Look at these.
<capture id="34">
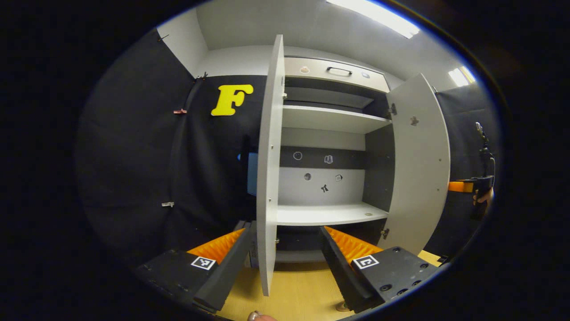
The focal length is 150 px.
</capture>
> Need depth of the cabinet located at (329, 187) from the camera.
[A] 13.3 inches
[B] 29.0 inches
[B]
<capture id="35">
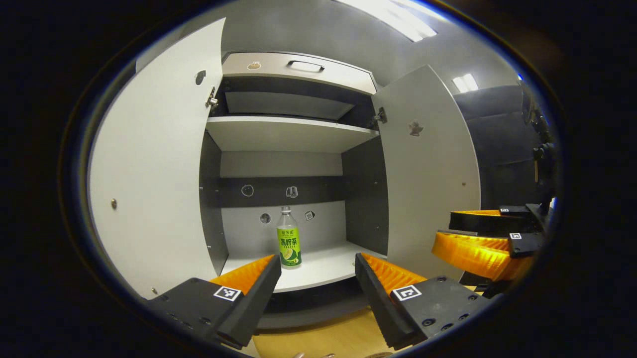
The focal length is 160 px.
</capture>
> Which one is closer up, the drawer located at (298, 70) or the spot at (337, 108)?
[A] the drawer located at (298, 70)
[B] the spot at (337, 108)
[A]
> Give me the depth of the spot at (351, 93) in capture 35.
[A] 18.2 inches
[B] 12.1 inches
[A]
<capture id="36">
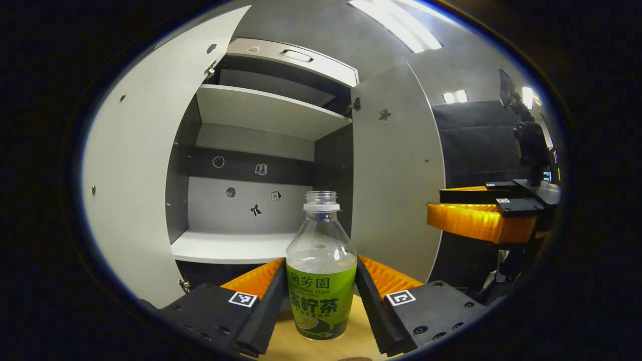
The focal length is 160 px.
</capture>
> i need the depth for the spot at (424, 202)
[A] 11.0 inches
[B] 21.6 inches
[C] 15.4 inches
[A]
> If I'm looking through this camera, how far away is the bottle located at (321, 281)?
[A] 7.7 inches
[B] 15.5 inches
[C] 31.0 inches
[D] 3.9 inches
[D]
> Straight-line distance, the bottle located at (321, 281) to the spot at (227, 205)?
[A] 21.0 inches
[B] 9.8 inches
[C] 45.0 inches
[A]
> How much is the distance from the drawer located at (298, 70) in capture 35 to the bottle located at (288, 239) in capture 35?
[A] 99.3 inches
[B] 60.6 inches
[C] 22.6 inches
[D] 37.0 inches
[C]
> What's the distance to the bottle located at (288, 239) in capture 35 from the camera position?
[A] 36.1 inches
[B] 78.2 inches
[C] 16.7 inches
[C]
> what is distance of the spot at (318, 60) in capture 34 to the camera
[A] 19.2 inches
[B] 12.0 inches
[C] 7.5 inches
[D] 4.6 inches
[A]
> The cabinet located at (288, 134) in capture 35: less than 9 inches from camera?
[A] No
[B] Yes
[A]
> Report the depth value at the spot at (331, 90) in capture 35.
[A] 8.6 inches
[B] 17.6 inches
[B]
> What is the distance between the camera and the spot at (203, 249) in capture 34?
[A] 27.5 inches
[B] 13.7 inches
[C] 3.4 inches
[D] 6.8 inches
[C]
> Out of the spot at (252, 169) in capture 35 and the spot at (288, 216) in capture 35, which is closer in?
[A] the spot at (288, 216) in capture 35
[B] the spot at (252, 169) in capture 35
[A]
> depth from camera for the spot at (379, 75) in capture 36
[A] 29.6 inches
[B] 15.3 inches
[B]
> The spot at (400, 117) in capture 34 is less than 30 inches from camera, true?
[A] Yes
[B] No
[A]
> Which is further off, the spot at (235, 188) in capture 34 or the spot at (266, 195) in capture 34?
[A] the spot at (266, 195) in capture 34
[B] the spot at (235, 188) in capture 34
[B]
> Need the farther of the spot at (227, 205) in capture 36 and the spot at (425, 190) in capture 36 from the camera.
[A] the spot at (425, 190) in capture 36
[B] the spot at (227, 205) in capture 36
[B]
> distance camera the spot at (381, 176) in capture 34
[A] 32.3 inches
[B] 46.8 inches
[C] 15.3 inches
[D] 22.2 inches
[D]
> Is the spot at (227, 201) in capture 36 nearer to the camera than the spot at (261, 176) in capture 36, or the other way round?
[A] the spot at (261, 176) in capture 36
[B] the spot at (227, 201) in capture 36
[B]
